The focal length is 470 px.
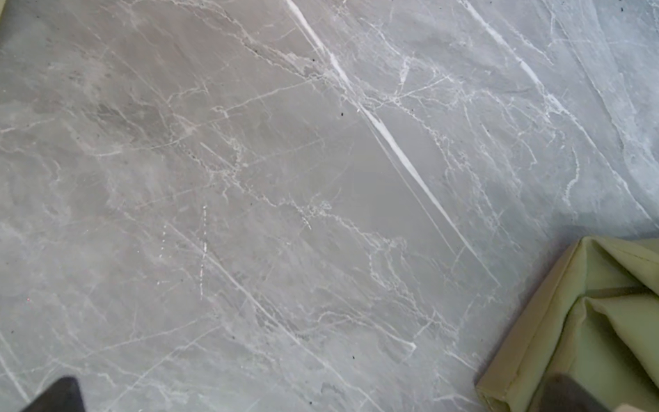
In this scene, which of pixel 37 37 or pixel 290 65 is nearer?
pixel 37 37

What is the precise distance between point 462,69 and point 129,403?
0.262 m

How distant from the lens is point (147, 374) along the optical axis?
222mm

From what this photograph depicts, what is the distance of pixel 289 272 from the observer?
251 mm

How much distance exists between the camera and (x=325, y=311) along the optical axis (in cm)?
25.6

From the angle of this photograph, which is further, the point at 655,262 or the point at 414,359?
the point at 655,262

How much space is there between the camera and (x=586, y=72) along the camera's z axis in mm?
357

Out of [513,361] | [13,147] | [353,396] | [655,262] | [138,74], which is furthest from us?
[655,262]

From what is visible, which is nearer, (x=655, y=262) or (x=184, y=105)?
(x=184, y=105)

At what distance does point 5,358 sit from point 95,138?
3.72 inches

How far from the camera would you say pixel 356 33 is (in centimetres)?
28.4

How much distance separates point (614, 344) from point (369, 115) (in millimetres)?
213

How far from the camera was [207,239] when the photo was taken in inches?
9.34

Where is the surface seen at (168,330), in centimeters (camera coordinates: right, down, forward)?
(-7.6, 5.3, 22.6)

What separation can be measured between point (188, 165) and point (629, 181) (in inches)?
12.54

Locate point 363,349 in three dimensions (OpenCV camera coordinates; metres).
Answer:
(0.017, 0.069, 0.262)

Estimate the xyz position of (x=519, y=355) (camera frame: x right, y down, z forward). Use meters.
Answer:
(0.109, 0.078, 0.288)

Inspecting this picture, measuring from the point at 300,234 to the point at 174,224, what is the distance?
0.066 meters

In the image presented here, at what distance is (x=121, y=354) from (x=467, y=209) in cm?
20.6

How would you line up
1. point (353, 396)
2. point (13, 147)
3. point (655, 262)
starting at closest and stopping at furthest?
point (13, 147) → point (353, 396) → point (655, 262)

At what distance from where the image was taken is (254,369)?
0.786 ft

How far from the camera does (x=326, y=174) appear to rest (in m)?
0.265

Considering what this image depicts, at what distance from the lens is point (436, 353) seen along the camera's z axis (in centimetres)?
27.8
